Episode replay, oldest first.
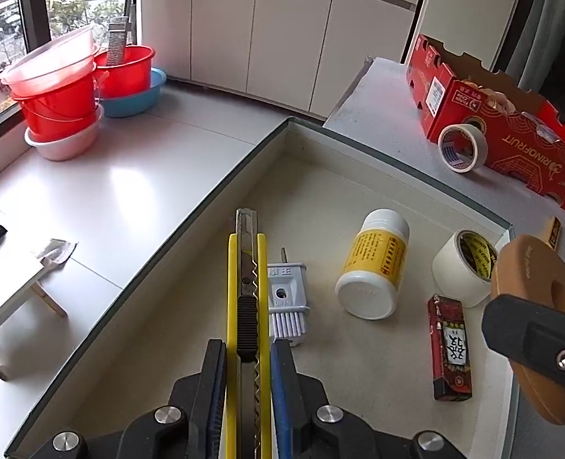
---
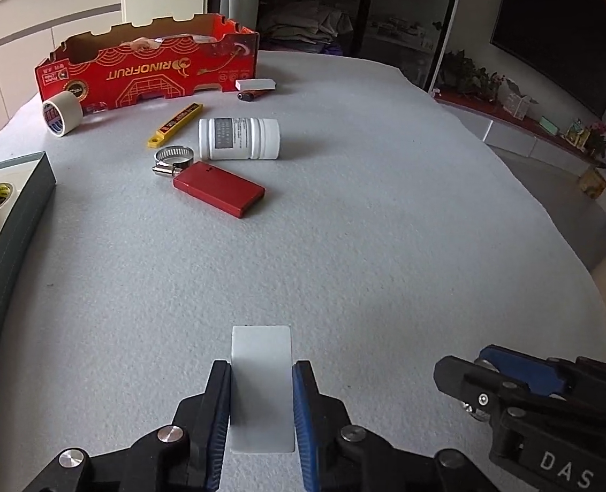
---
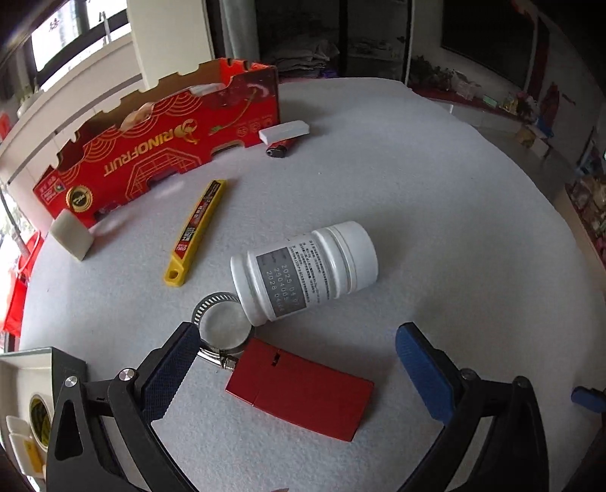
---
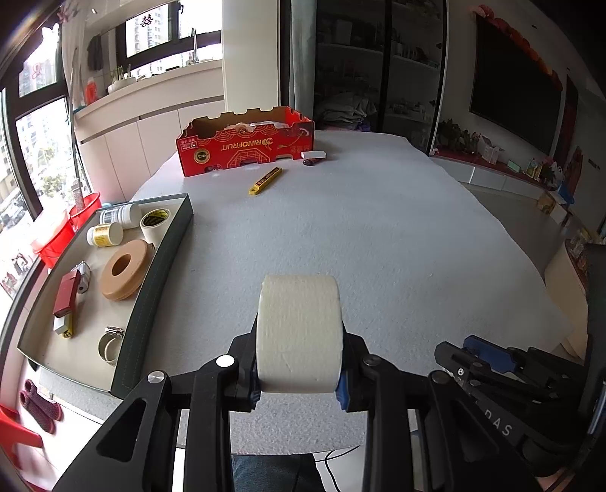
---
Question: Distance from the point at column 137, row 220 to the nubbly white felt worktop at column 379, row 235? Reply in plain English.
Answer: approx 36.1 cm

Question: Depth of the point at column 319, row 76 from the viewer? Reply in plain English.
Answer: That's 112.9 cm.

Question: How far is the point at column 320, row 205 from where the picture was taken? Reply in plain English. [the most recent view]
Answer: Looks like 35.0 cm.

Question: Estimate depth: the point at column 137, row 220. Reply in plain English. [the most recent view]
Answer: The depth is 29.7 cm.

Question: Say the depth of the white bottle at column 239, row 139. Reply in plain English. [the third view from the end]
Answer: The camera is 26.7 cm from the white bottle at column 239, row 139.

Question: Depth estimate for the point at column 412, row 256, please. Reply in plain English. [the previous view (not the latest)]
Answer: Roughly 14.8 cm from the viewpoint.

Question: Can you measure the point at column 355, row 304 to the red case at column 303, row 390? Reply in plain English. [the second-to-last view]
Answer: I get 5.8 cm.

